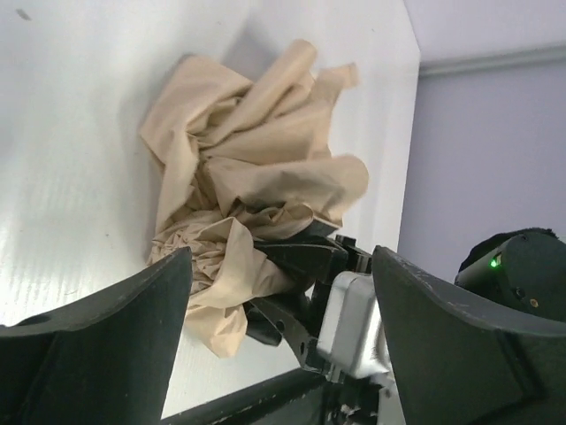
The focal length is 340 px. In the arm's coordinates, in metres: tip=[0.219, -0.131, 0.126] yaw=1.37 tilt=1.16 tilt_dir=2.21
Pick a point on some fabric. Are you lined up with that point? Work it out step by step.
Fabric: pixel (239, 145)
Spot straight below the gripper: (117, 225)
Gap right in the picture ≈ 0.077 m
Gap up in the picture ≈ 0.052 m
Picture right, in the arm's axes = (cos(yaw), sin(yaw)) = (cos(1.37), sin(1.37)) = (0.199, 0.980)
Picture up, in the arm's axes = (-sin(yaw), cos(yaw)) = (-0.980, 0.199)
Move = gap right · picture right + gap up · picture up = 0.077 · (0.199, 0.980) + 0.052 · (-0.980, 0.199) = (-0.036, 0.086) m
Target = tip + move = (0.219, -0.131) + (-0.036, 0.086) = (0.183, -0.045) m
Length of the move = √((-0.036)² + 0.086²) = 0.093 m
Lined up (within 0.02 m)? 0.093 ≥ 0.02, so no
